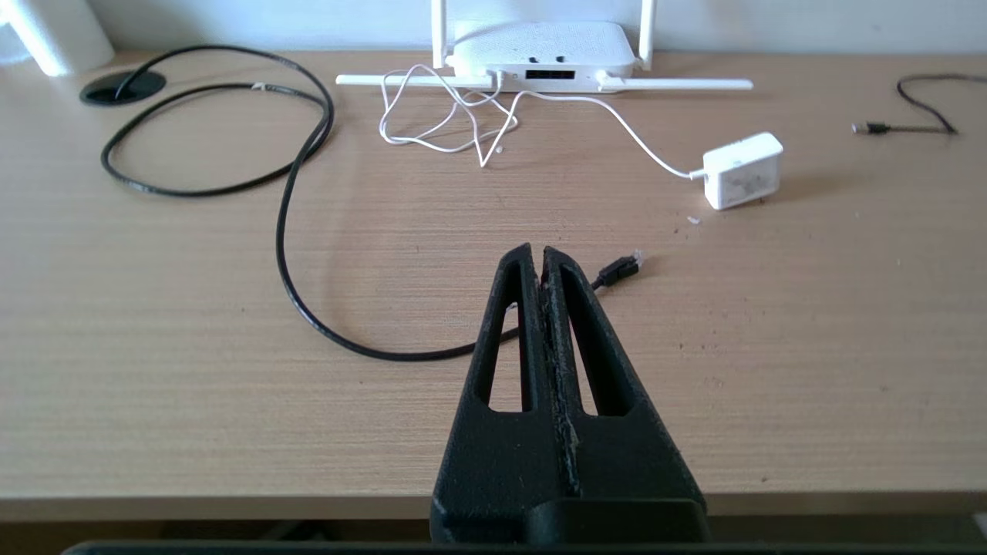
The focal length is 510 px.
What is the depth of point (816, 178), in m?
0.474
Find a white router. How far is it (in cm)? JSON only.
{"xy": [543, 54], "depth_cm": 57.6}
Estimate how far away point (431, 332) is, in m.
0.352
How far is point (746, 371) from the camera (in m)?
0.333
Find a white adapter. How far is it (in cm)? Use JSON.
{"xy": [742, 170], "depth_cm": 41.2}
